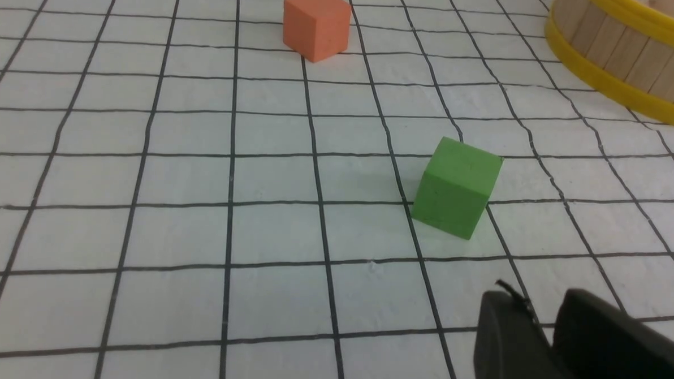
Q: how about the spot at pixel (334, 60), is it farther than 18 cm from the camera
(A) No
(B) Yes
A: (B) Yes
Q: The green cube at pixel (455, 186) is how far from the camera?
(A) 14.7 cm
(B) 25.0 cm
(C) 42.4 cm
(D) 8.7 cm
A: (B) 25.0 cm
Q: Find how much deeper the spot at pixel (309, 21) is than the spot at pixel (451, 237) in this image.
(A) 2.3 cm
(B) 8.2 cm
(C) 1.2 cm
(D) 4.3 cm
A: (B) 8.2 cm
